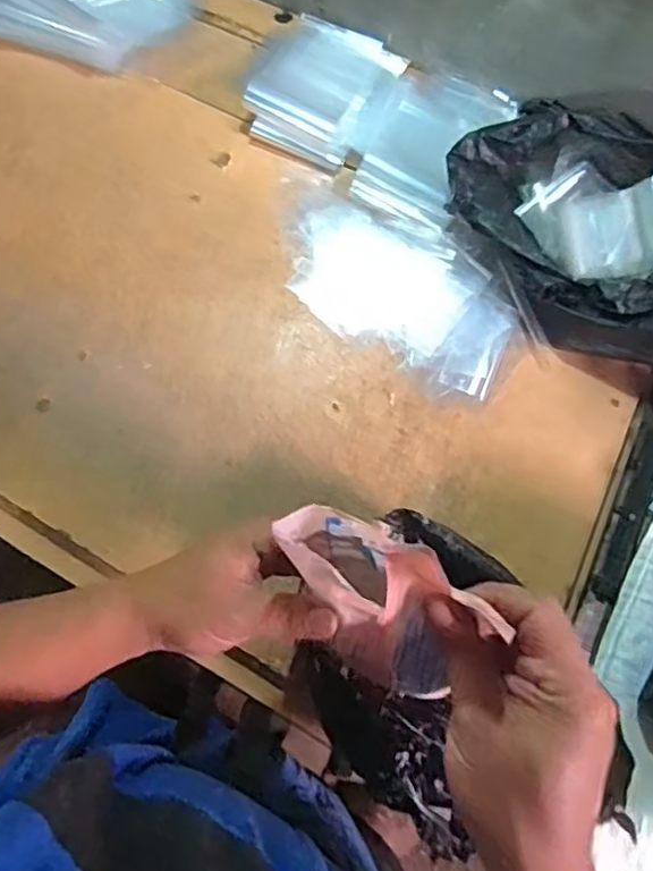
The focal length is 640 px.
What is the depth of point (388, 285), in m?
0.66
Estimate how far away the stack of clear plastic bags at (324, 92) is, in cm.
78.6
